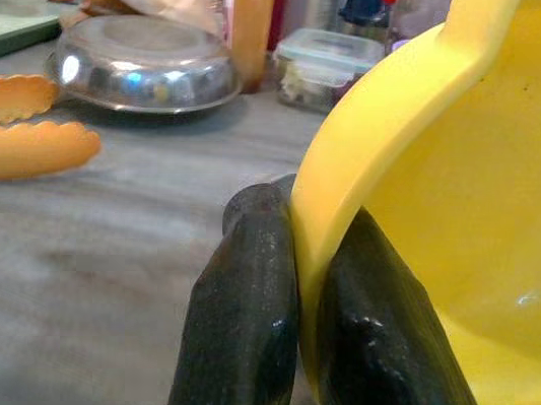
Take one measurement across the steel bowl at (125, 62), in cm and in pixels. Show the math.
Physical size ≈ 14.9 cm
Edge pixels: (54, 56), (236, 72)
Apparent size = √((236 - 54)² + (72 - 56)²) = 183 px
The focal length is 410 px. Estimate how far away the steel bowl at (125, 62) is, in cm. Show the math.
Depth = focal length × physical size / apparent size = 410 × 14.9 / 183 = 33.4 cm
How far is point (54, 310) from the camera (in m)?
0.167
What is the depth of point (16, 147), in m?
0.226
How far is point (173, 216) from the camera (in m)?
0.228
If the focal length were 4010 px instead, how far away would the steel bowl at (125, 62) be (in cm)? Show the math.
Depth = focal length × physical size / apparent size = 4010 × 14.9 / 183 = 326.5 cm
